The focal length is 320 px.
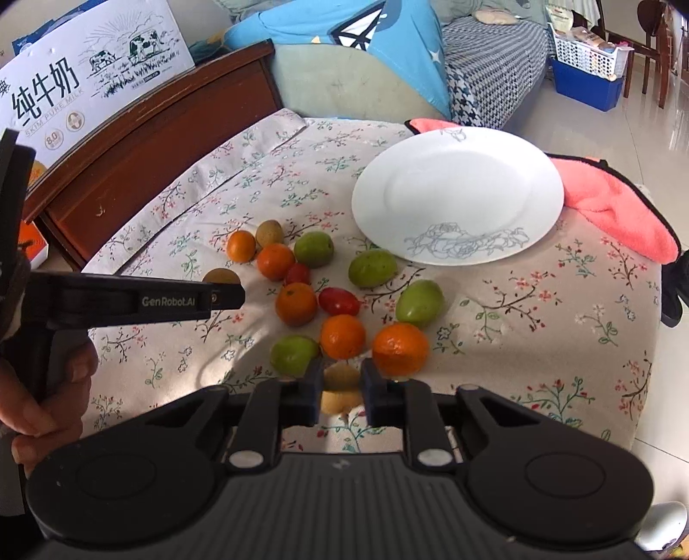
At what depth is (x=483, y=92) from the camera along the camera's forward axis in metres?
0.521

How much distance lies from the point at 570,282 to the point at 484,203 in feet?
0.348

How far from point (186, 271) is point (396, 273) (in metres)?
0.224

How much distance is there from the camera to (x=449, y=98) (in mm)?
393

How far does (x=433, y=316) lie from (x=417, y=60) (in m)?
0.364

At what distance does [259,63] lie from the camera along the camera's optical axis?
46.1 cm

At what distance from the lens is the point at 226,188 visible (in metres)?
0.424

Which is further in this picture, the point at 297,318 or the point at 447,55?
the point at 447,55

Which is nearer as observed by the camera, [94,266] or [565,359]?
[565,359]

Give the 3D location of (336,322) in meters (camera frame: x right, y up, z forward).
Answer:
(-0.002, -0.021, 0.201)

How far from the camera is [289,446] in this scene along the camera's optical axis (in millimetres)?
182

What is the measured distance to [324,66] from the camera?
1.420 ft

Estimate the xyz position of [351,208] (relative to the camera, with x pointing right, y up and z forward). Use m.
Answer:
(0.012, 0.078, 0.300)

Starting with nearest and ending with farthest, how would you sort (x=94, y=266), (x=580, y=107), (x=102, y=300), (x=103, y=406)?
1. (x=102, y=300)
2. (x=103, y=406)
3. (x=94, y=266)
4. (x=580, y=107)

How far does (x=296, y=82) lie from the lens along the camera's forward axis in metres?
0.492

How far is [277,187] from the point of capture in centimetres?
38.3

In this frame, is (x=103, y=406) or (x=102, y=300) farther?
(x=103, y=406)

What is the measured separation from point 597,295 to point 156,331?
390 mm

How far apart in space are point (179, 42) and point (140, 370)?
510 millimetres

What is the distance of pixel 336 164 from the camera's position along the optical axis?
389mm

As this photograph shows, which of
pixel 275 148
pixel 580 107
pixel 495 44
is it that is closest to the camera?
pixel 275 148

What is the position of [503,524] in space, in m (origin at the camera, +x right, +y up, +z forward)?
(0.026, -0.038, 0.036)

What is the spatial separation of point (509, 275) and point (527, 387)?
3.60 inches
